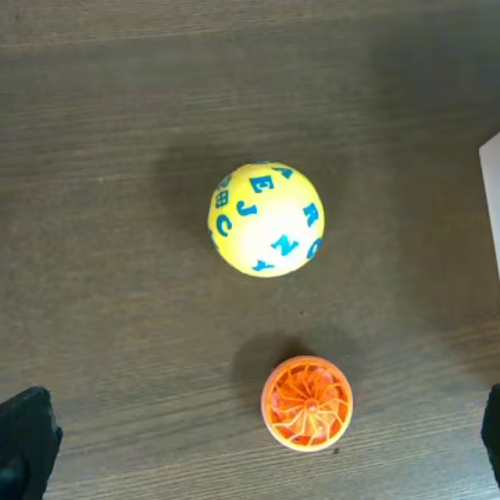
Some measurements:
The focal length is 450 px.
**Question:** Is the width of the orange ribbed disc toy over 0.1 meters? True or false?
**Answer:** False

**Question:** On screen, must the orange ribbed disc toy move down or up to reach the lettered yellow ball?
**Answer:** Up

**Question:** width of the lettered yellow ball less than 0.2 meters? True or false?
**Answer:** True

